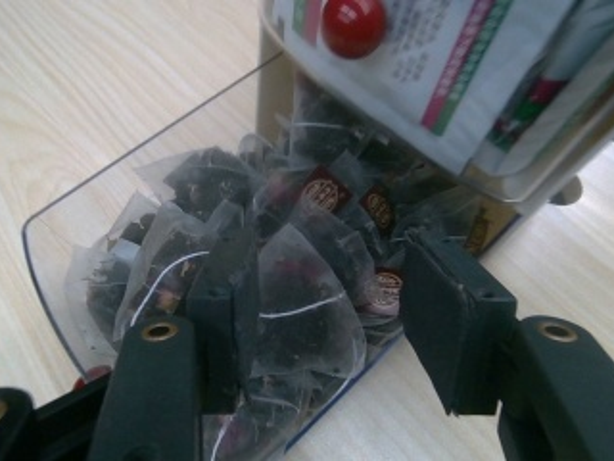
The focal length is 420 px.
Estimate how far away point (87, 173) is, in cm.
24.3
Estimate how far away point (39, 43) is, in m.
0.306
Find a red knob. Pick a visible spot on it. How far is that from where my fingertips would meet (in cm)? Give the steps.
Where the fingertips would meet: pixel (325, 254), depth ~ 11.2 cm
Red knob: pixel (352, 22), depth ~ 10.5 cm
Forward = object depth - fingertip depth = 10.5 - 11.2 = -0.7 cm
Right of the fingertips ~ 0.6 cm
Down from the fingertips ~ -5.9 cm
Total distance = sqrt(forward**2 + right**2 + down**2) = sqrt((-0.7)**2 + 0.6**2 + (-5.9)**2) = 6.0 cm
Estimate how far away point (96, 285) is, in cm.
16.3
